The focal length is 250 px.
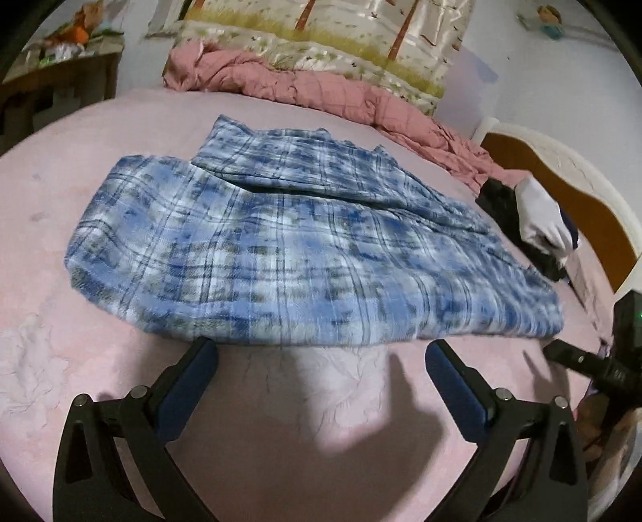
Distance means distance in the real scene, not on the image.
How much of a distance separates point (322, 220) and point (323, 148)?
9.06 inches

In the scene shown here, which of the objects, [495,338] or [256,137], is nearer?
[495,338]

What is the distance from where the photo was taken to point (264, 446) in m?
0.08

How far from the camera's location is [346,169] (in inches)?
13.85

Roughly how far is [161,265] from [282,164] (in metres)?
0.21

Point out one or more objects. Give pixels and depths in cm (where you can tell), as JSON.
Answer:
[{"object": "rumpled pink quilt", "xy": [321, 88], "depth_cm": 84.8}, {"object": "patterned curtain", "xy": [341, 28]}, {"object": "pink bedsheet", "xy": [280, 461], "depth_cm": 8.1}, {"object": "headboard", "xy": [562, 188]}, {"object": "blue plaid shirt", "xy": [280, 240], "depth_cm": 17.2}]

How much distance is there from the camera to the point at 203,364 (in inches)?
3.44

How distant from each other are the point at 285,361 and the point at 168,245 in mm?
104

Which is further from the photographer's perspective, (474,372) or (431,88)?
(431,88)

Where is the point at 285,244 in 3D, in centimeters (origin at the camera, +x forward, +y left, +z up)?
(17.1, 2.4, 1.6)

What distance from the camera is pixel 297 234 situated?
18.3 cm

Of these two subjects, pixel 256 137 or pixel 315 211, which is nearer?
pixel 315 211

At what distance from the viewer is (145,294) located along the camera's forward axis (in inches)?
4.28

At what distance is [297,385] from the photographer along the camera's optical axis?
111 millimetres

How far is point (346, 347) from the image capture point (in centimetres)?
13.4

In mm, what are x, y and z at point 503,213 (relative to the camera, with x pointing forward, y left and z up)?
(578, -552, 164)

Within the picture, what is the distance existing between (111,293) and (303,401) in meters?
0.12

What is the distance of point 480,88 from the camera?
1.09 metres
